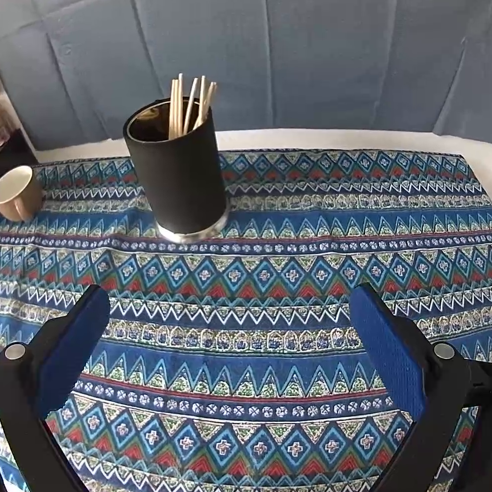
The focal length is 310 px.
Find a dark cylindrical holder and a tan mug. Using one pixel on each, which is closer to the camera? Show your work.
Dark cylindrical holder: pixel (177, 173), depth ≈ 33.7 cm
Tan mug: pixel (17, 193), depth ≈ 43.2 cm
Depths: 33.7 < 43.2
Closer to the camera: dark cylindrical holder
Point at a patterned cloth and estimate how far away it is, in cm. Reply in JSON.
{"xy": [230, 384], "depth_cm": 27.8}
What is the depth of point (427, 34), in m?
0.368
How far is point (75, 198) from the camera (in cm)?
50.6
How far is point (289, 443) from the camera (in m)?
0.225
